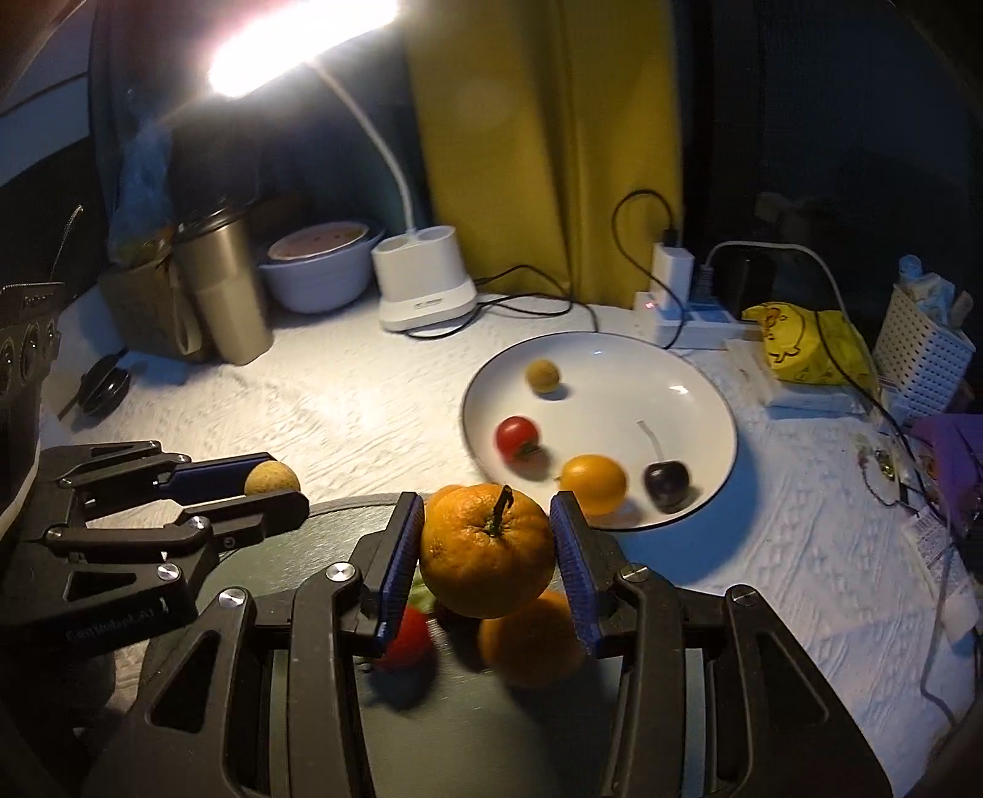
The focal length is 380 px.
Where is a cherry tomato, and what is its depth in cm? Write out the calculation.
Position in the image: (518, 436)
Edge pixels: (497, 450), (536, 427)
Size in the image = √((536 − 497)² + (450 − 427)²) = 45 px
True size ≈ 2.6 cm
Depth = focal length × true size ÷ size in the image = 380 × 2.6 ÷ 45 = 22.0 cm
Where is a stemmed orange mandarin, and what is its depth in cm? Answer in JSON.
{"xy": [486, 550], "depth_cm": 9.6}
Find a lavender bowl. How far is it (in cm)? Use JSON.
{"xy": [317, 274], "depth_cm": 34.1}
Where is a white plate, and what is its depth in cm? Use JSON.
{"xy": [676, 393], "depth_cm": 25.1}
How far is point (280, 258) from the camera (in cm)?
34.5
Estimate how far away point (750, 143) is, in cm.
25.6
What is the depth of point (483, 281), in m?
0.408
